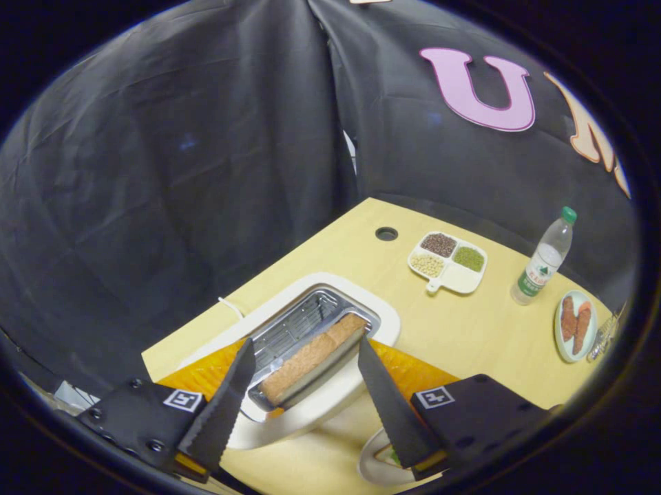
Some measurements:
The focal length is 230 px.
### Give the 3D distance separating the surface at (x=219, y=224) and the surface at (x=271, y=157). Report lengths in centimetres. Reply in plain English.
In the real scene, the surface at (x=219, y=224) and the surface at (x=271, y=157) are separated by 25.1 cm, point to point.

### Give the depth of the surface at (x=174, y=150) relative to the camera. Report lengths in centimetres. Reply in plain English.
From where the picture was taken, the surface at (x=174, y=150) is about 37.9 cm away.

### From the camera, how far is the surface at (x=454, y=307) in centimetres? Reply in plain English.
From the viewpoint of this photo, the surface at (x=454, y=307) is 33.6 cm away.

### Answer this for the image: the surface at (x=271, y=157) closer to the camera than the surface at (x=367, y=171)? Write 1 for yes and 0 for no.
1

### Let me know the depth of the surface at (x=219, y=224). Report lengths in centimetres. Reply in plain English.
The surface at (x=219, y=224) appears at a camera distance of 55.1 cm.

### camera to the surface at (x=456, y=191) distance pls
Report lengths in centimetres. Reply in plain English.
The surface at (x=456, y=191) is at a depth of 56.1 cm.

